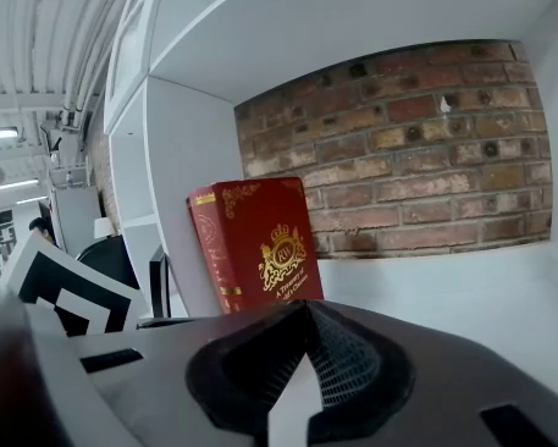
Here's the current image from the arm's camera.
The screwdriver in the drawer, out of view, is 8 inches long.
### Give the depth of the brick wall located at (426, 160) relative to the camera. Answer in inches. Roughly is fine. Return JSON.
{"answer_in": 12}

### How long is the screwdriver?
8 inches

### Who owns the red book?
I can't tell from the photo who owns it.

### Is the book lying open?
No, it's closed

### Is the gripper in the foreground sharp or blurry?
Somewhat blurry

